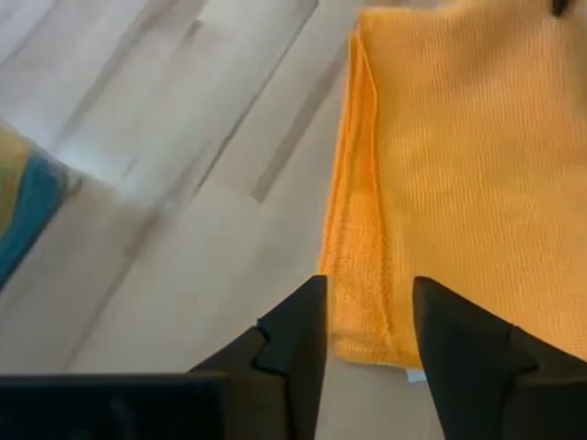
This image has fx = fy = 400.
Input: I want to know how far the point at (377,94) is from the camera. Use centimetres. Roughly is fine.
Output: 22 cm.
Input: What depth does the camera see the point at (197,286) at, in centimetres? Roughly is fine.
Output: 23 cm.
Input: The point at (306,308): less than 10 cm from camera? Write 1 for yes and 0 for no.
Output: 1
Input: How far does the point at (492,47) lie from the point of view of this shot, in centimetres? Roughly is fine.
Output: 20 cm.
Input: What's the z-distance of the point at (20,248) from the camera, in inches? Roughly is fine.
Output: 10 in.
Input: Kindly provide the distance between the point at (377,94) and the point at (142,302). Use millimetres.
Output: 176 mm.
